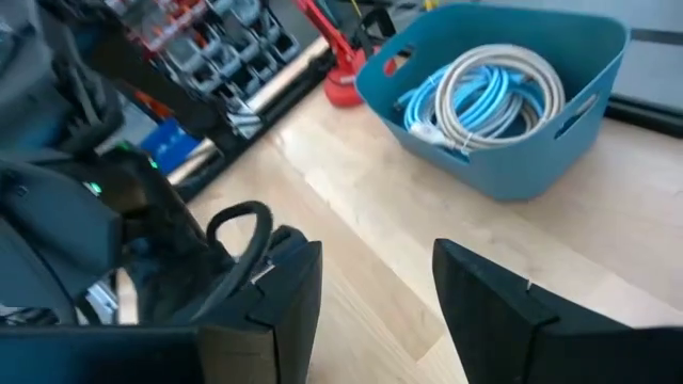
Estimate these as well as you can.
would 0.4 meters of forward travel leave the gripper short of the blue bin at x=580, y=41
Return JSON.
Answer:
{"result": false}
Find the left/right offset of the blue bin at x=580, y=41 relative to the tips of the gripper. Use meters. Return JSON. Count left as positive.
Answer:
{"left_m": -0.230}
